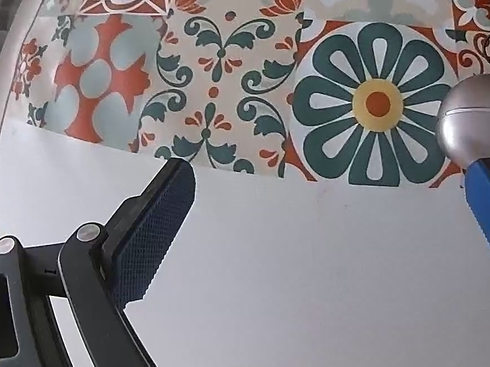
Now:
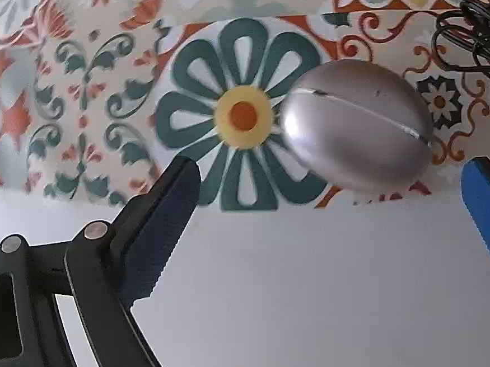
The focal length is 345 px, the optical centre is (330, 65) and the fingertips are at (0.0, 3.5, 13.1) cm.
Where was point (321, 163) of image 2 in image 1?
[459, 151]
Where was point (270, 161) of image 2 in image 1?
[398, 144]
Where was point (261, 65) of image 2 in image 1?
[395, 64]
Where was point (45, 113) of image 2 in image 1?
[168, 79]
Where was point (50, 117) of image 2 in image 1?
[174, 84]
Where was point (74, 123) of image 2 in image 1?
[203, 92]
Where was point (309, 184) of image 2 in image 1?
[427, 166]
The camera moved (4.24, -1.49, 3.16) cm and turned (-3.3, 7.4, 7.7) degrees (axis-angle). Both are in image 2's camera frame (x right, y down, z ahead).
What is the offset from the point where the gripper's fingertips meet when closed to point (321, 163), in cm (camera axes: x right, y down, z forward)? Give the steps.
In image 1: (459, 151)
Lens distortion: too large to triangulate
Estimated depth ≈ 12.4 cm
Right of the camera = (x - centre x) · depth / focal length = (321 - 330) · 12.4 / 345 = -0.3 cm
Down from the camera = (y - centre y) · depth / focal length = (163 - 65) · 12.4 / 345 = 3.5 cm
From the fingertips = (right, down, depth) - fingertips = (-0.3, 3.5, 12.4) - (0.0, 3.5, 13.1) = (-0.3, 0.0, -0.7) cm
Between the fingers? yes
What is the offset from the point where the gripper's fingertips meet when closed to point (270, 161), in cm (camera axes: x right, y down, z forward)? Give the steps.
In image 1: (398, 144)
Lens distortion: small
Corrected for the turn = (398, 144) rotated by (3.3, -7.4, -7.7) degrees = (361, 116)
Parallax in x = 361 - 270 = 91 px
Pixels from centre = 361 - 330 = 31 px
Depth = (focal length · move right - pixels from centre · move ahead) / parallax = (345 · 4.24 - 31 · 3.16) / 91 = (1462.8 - 97.96) / 91 = 1364.84 / 91 = 15.0 cm
Right of the camera ≈ -2.7 cm
Down from the camera ≈ 4.3 cm
From the fingertips = (right, down, depth) - fingertips = (-2.7, 4.3, 15.0) - (0.0, 3.5, 13.1) = (-2.7, 0.8, 1.9) cm
Between the fingers? no
